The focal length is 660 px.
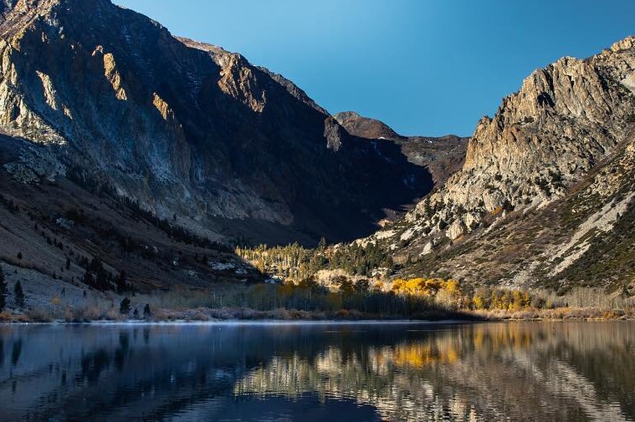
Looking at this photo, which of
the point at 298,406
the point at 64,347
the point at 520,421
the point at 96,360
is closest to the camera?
the point at 520,421

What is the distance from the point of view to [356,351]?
6242cm

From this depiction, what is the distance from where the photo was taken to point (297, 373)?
44013mm

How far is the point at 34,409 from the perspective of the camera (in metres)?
29.1

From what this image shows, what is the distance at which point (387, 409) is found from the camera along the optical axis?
95.3 feet

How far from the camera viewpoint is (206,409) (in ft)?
96.3

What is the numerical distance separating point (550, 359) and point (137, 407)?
30.7 metres

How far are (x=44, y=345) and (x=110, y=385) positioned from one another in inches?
1324

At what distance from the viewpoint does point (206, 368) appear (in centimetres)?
4835

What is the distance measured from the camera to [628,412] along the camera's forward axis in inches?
1009

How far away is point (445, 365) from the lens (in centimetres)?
4618

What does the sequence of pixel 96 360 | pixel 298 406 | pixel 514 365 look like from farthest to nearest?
pixel 96 360, pixel 514 365, pixel 298 406

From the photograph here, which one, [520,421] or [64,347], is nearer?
[520,421]

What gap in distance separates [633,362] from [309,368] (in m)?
22.6

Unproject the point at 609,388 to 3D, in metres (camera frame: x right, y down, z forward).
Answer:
(14.61, 8.94, 31.93)

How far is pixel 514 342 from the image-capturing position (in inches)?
2731

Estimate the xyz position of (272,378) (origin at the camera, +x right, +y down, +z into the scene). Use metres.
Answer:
(-2.82, 10.55, 41.63)

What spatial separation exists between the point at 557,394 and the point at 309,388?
1346cm

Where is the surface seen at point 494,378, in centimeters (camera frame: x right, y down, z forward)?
(1026, 975, 3739)

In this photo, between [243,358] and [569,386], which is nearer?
[569,386]

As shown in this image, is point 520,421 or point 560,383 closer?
point 520,421

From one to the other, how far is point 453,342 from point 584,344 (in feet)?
49.5

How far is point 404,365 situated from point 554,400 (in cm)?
1914
